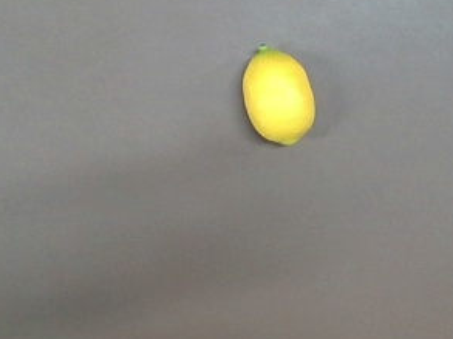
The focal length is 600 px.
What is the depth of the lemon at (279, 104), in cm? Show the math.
True size ≈ 8.1 cm
Opposite edges: (279, 51), (279, 143)
Apparent size = 143 − 51 = 92 px
Distance = focal length × true size ÷ apparent size = 600 × 8.1 ÷ 92 = 52.8 cm
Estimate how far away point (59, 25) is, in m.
0.563
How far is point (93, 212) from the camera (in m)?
0.609
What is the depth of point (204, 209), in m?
0.607
